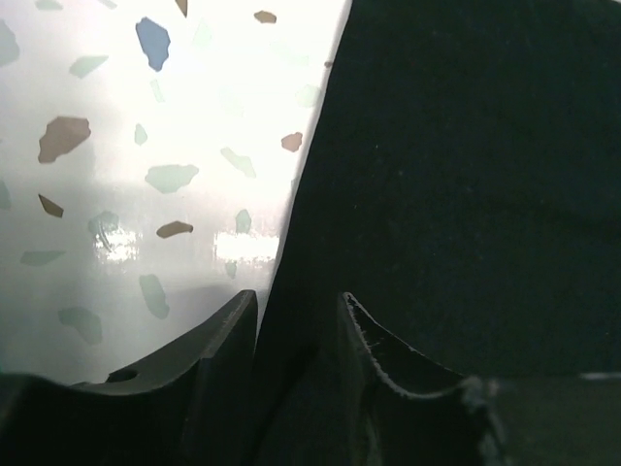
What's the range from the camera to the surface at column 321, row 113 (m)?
0.18
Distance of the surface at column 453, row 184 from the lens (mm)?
200
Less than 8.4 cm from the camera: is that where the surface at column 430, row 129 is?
no
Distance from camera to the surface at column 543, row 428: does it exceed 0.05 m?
no
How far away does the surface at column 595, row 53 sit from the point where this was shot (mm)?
238
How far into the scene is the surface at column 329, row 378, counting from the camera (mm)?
176
